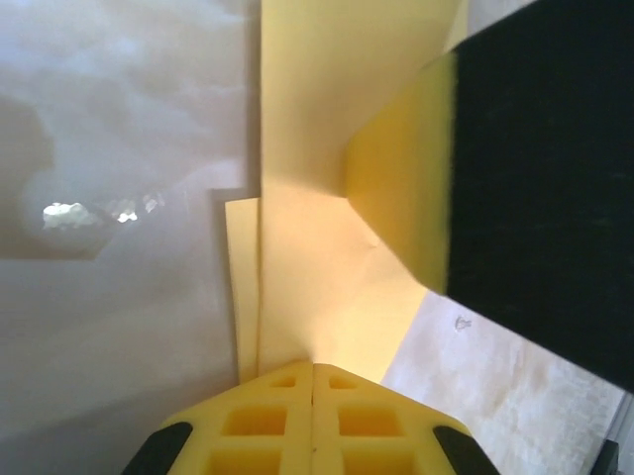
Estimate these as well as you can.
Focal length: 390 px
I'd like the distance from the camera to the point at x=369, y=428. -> 7.2 cm.
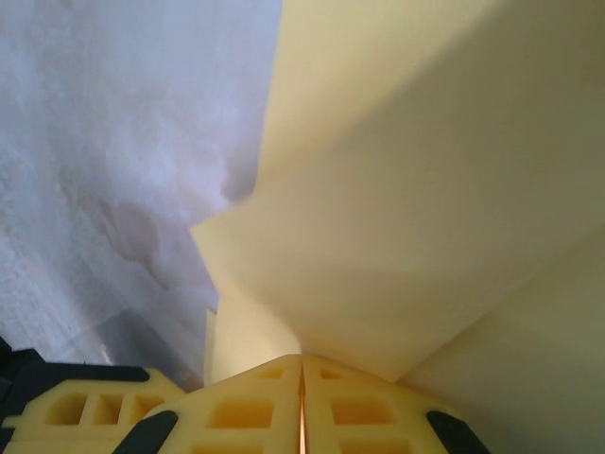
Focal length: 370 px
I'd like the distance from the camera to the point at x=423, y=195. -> 6.4 cm.
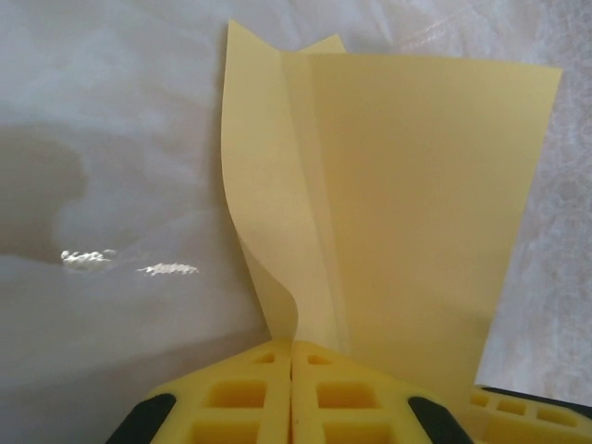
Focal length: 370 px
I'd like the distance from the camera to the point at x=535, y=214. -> 25.1 cm.
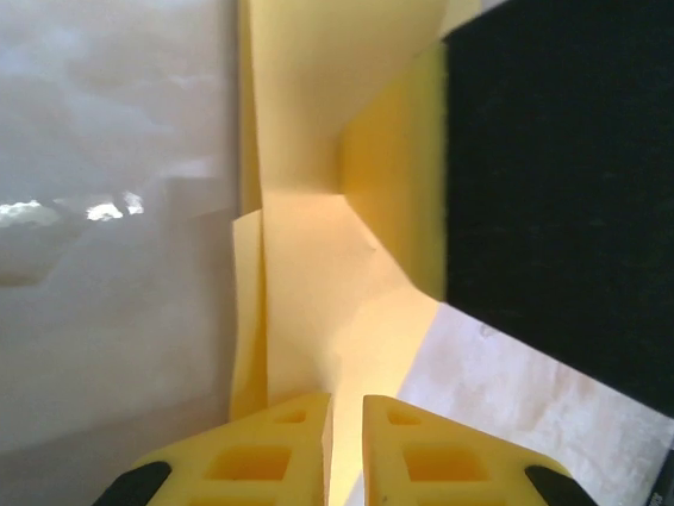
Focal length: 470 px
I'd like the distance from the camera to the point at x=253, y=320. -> 9.5 cm.
